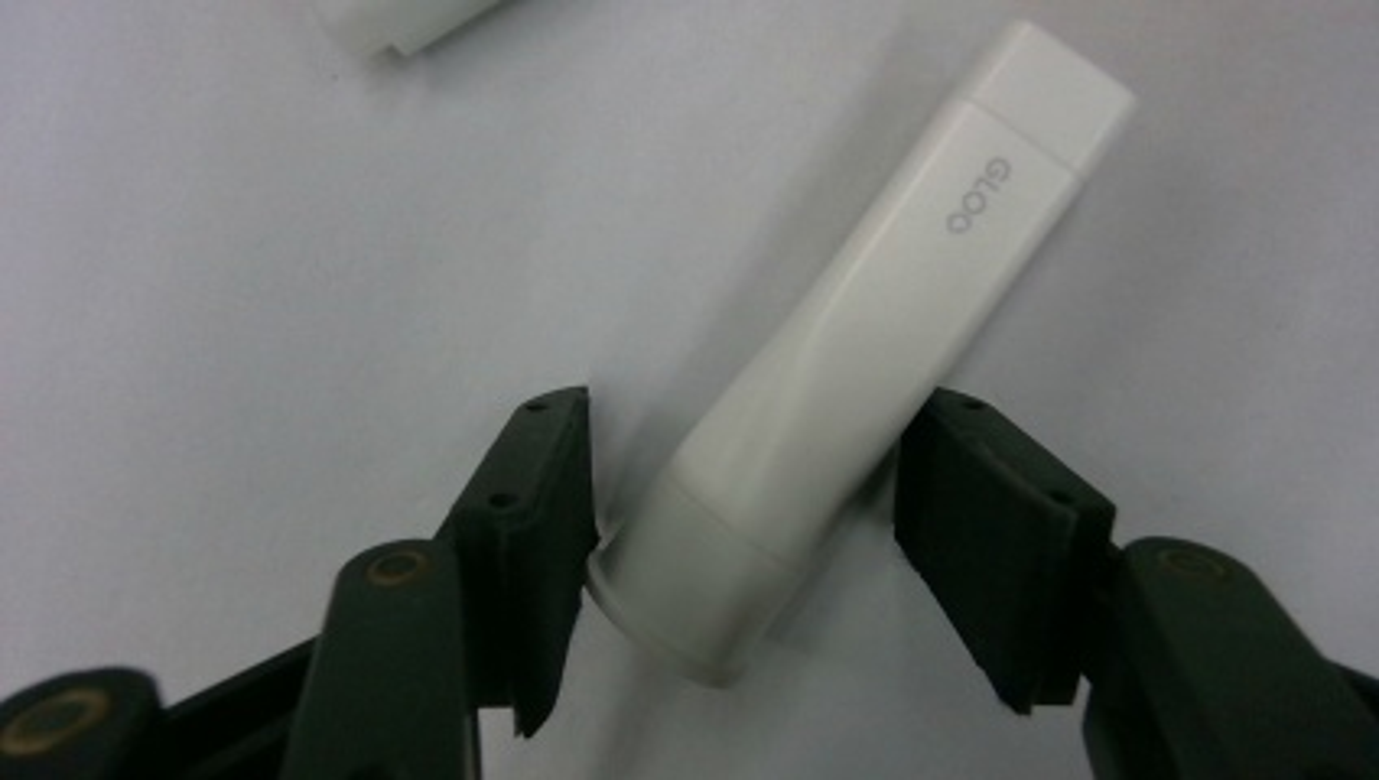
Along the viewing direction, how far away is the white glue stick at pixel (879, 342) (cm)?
7.8 centimetres

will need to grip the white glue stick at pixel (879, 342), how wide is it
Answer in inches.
0.7 inches

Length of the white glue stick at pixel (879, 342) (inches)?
3.3 inches

